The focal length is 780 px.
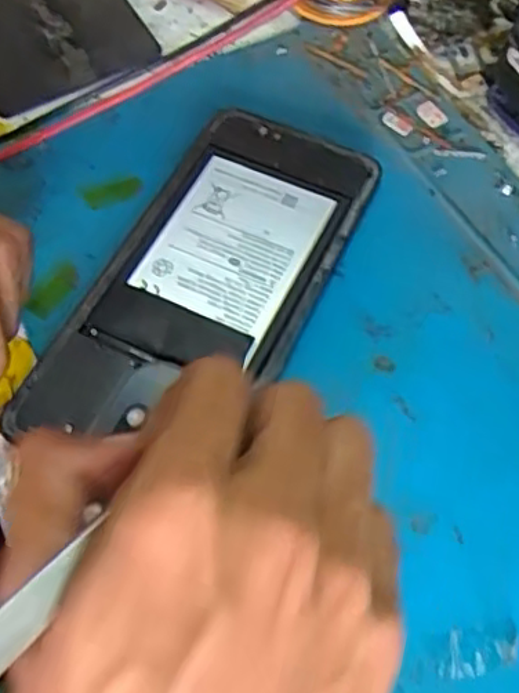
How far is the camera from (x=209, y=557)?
164 mm

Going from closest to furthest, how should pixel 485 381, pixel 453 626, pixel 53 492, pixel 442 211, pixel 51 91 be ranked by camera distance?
pixel 53 492 → pixel 453 626 → pixel 485 381 → pixel 442 211 → pixel 51 91

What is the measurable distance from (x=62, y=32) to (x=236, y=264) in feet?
0.50

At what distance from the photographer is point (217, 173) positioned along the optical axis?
1.007ft

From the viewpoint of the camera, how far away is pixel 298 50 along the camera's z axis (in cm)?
35.2

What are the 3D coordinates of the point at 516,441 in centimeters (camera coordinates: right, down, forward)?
(8.5, 3.1, 26.1)

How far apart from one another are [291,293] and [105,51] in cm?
15.8

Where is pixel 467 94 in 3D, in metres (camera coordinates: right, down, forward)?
(0.093, -0.112, 0.338)

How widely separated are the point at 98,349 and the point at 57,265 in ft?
0.16

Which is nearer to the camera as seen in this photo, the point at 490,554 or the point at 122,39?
the point at 490,554

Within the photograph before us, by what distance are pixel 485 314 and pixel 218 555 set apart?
15.9 cm

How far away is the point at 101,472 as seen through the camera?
0.632 ft

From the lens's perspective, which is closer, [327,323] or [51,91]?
[327,323]

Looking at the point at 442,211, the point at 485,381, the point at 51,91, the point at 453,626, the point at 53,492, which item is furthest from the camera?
the point at 51,91

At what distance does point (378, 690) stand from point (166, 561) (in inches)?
2.42

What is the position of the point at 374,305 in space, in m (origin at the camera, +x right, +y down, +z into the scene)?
(0.042, -0.015, 0.283)

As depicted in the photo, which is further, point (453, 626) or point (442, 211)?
point (442, 211)

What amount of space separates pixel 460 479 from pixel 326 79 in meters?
0.19

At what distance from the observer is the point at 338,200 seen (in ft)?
0.98

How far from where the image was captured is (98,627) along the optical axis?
16.3 centimetres

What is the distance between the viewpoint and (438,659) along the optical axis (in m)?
0.23

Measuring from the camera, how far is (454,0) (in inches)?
14.28

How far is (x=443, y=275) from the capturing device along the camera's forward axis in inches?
11.43
